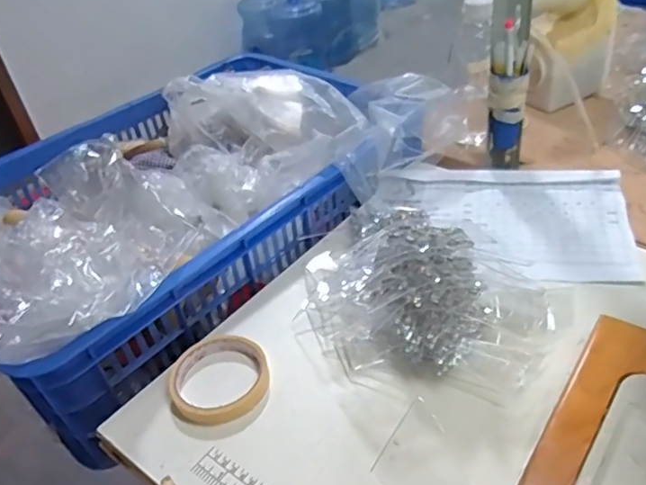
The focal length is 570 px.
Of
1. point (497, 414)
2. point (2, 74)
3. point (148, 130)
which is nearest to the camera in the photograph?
point (497, 414)

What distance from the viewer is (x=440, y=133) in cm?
73.7

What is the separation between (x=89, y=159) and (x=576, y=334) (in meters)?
0.504

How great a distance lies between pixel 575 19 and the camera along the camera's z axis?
0.841 m

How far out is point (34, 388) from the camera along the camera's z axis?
1.631 ft

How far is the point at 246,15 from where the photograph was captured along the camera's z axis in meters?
2.664

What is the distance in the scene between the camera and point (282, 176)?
702mm

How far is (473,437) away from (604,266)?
10.16 inches

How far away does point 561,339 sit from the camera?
20.35 inches

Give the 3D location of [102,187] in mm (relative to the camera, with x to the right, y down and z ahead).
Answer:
(-226, -56, 586)

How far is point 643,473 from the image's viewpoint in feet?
1.302

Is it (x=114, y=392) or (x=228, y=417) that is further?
(x=114, y=392)

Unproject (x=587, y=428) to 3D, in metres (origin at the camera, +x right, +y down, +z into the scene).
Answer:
(0.204, 0.144, 0.437)

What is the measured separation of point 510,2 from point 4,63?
1846mm

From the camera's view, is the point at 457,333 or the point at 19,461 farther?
the point at 19,461

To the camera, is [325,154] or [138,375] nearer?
[138,375]

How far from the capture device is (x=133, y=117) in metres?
0.872

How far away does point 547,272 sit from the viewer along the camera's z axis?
0.594 metres

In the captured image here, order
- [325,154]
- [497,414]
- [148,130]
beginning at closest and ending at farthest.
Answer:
[497,414]
[325,154]
[148,130]

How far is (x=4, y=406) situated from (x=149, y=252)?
1.108 m

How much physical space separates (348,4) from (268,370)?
249.9cm

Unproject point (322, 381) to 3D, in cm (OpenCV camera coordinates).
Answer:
(0.0, 12.6, 51.8)

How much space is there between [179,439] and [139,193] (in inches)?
10.65
